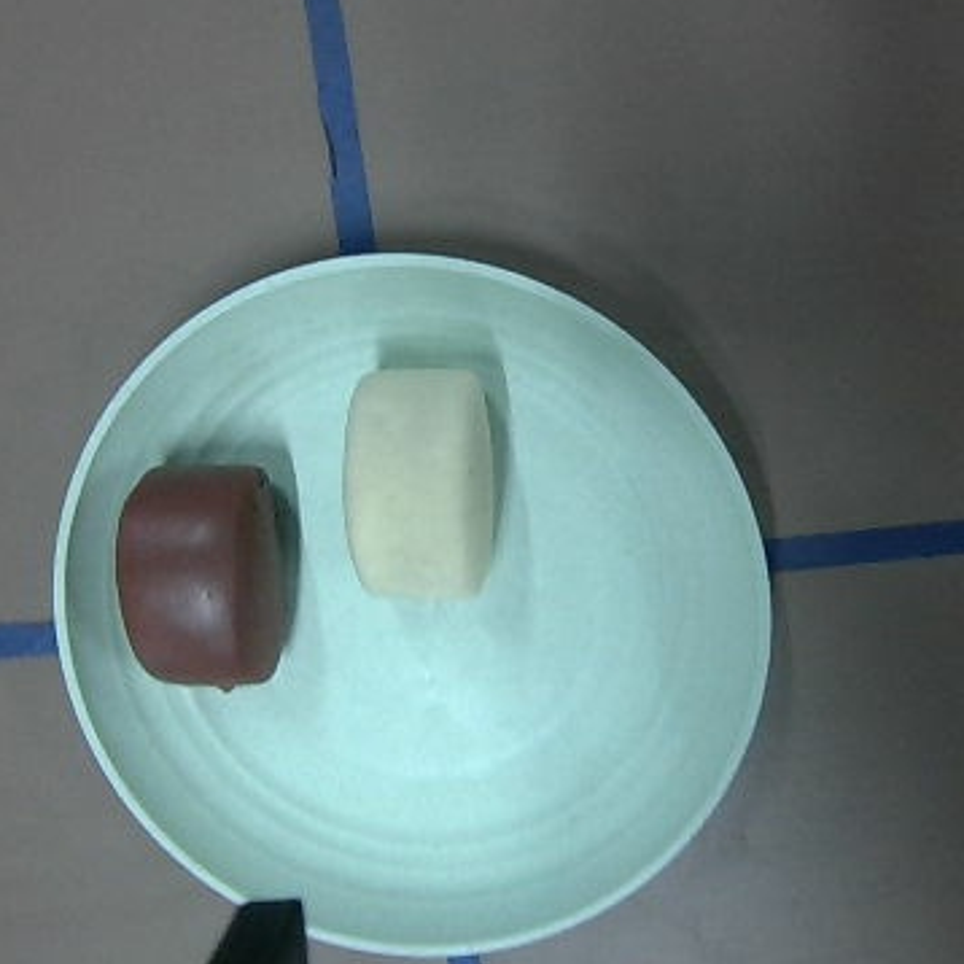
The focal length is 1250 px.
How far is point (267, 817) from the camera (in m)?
0.377
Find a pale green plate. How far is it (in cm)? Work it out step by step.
Location: (464, 771)
Endpoints: (55, 605), (768, 605)
Span in the image = 768 - 55 = 713 px
Real span: about 19.9 cm
Distance = focal length * real span / span in the image = 1250 * 19.9 / 713 = 34.9 cm
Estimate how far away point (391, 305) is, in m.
0.342
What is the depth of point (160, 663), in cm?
33.7
